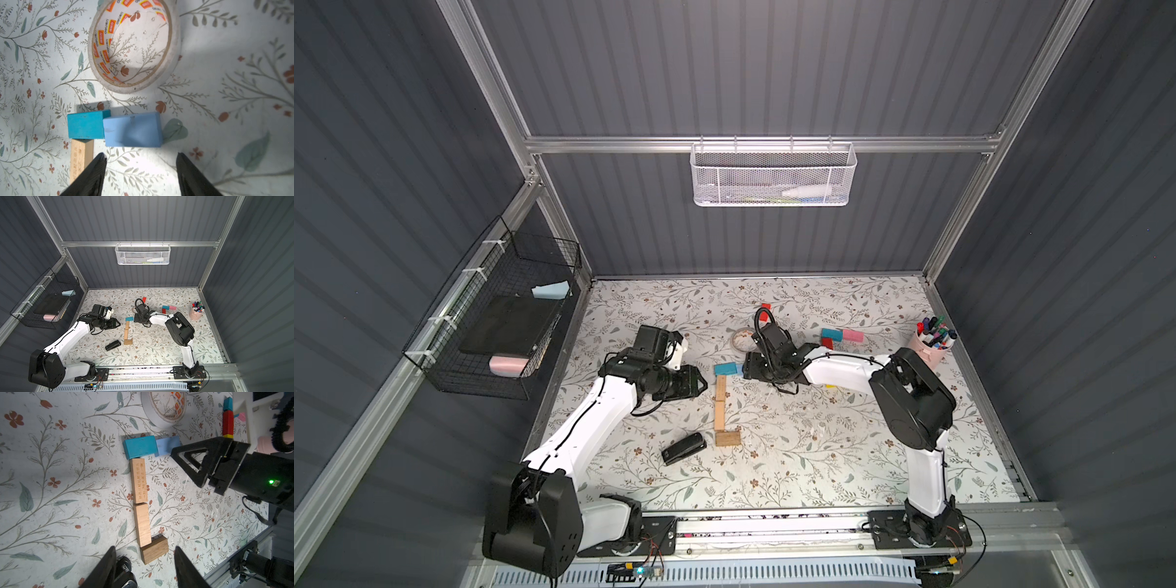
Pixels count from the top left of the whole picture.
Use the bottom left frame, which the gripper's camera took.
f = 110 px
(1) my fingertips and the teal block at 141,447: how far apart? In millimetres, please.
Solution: The fingertips are 153 millimetres from the teal block at 141,447.
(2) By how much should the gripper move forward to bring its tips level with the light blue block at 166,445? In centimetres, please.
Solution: Approx. 16.6 centimetres.
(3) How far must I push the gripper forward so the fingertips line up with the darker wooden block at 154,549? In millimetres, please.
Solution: Looks like 82 millimetres.
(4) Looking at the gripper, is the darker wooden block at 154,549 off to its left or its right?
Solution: Right, as far as I can tell.
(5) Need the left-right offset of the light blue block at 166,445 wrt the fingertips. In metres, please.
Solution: Best guess: 0.044 metres to the right.
